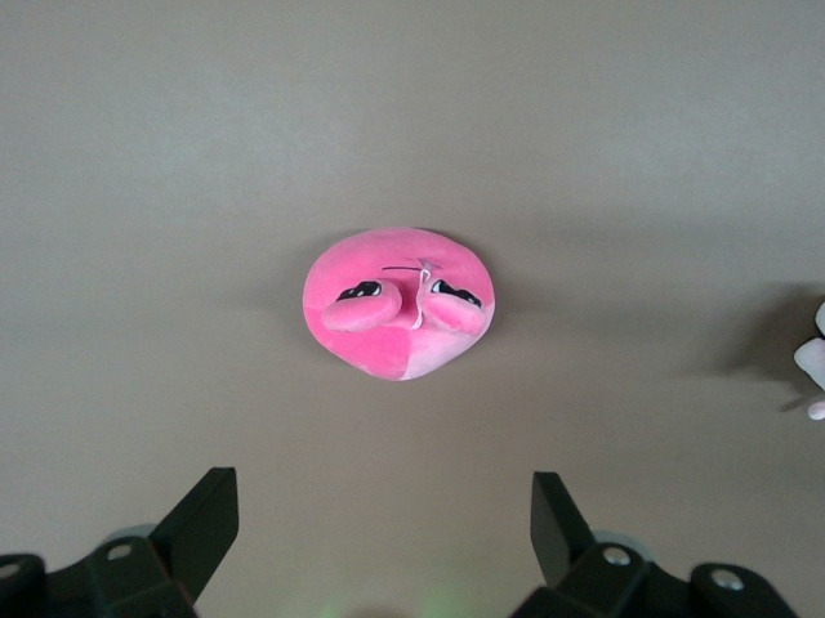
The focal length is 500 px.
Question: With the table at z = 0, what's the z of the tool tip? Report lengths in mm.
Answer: 406 mm

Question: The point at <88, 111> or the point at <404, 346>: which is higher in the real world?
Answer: the point at <404, 346>

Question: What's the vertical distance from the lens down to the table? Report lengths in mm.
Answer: 552 mm

